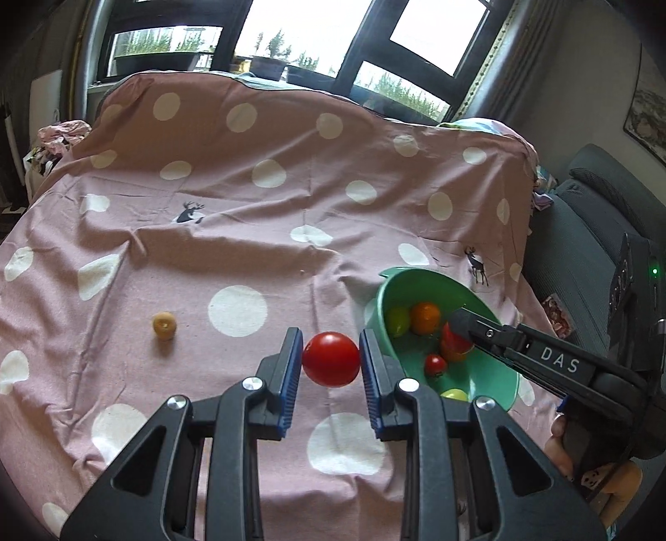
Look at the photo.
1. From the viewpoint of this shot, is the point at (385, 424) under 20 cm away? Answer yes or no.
yes
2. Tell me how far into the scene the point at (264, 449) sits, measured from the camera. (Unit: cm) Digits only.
17.5
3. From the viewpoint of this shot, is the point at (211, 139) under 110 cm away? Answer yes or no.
yes
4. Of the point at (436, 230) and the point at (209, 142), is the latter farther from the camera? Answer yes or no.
no
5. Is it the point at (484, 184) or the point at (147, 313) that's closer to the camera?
point at (147, 313)
